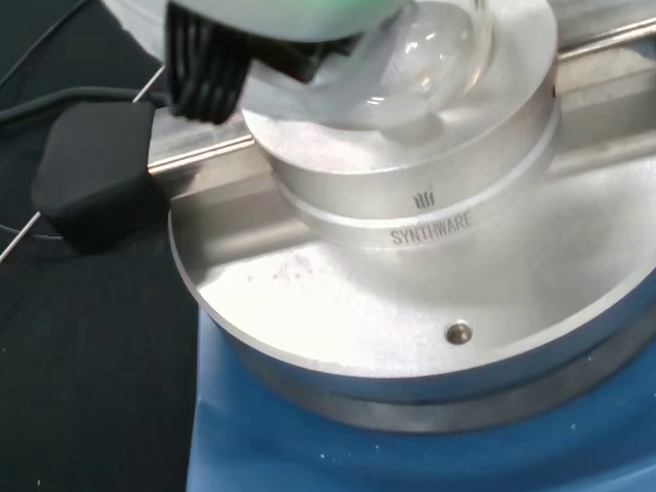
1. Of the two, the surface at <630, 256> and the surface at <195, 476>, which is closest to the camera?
surface at <630, 256>
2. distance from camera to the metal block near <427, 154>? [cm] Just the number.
15.4
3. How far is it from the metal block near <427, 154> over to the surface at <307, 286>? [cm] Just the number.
4.4
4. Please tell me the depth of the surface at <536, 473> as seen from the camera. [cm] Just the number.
16.2
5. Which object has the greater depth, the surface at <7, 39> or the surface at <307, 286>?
surface at <7, 39>
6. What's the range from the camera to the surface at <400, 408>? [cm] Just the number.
17.0
